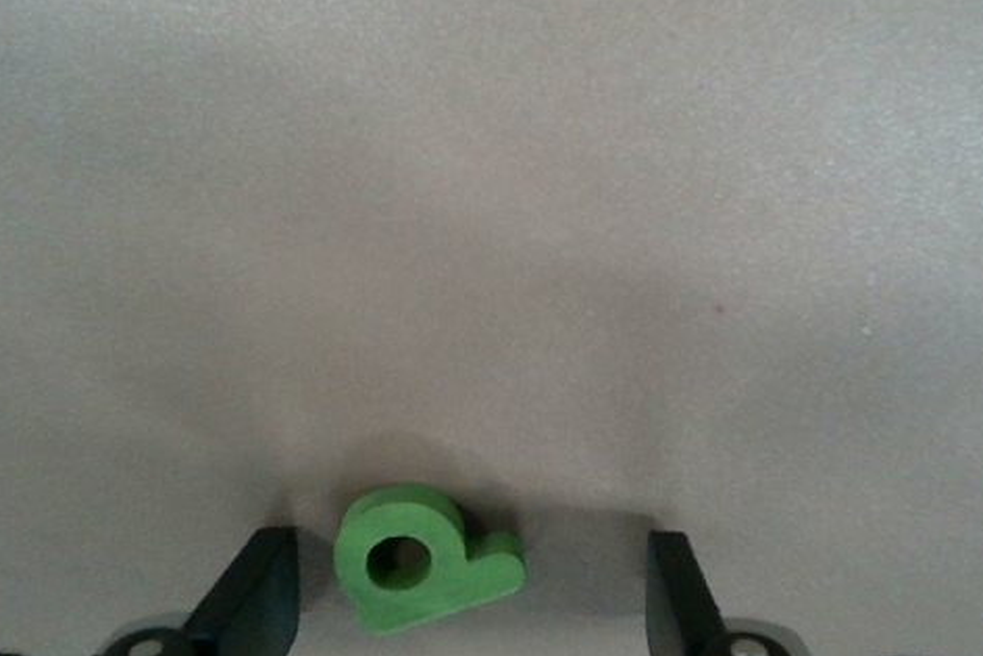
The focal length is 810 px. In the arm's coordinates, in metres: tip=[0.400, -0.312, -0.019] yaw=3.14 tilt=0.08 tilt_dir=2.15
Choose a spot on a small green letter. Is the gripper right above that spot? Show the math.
Small green letter: pixel (405, 561)
Where the gripper would land: (470, 593)
Error right in the image ~ -0.012 m
Error up in the image ~ 0.013 m
Image right, in the arm's axes = (cos(yaw), sin(yaw)) = (cos(3.14), sin(3.14)) = (-1.000, 0.002)
Image up, in the arm's axes = (-sin(yaw), cos(yaw)) = (-0.002, -1.000)
Move = error right * image right + error up * image up = -0.012 * (-1.000, 0.002) + 0.013 * (-0.002, -1.000) = (0.012, -0.013) m
Goal = tip + move = (0.400, -0.312) + (0.012, -0.013) = (0.412, -0.325) m
Length of the move = sqrt(0.012**2 + (-0.013)**2) = 0.018 m
Lined up (within 0.02 m)? 0.018 < 0.02, so yes
